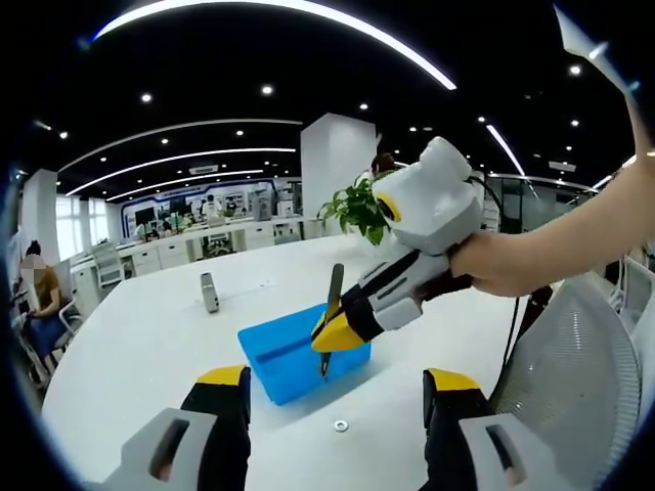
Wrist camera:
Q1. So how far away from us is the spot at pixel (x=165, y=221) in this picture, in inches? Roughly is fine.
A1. 158 in

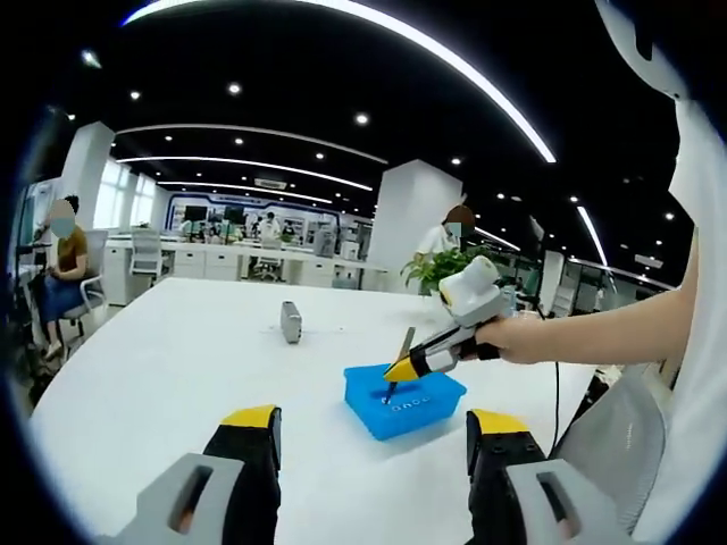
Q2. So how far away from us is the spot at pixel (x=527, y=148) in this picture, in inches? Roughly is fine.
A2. 82 in

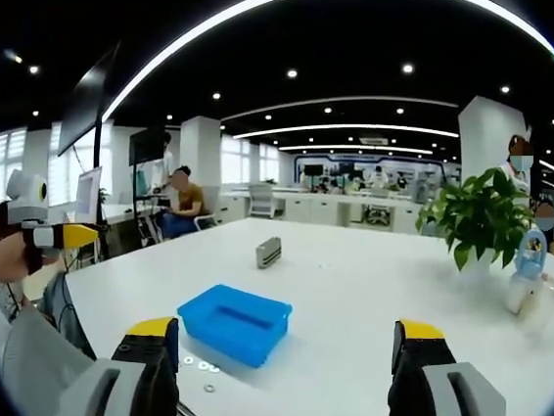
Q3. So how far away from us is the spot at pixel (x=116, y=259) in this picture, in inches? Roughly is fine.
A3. 23 in

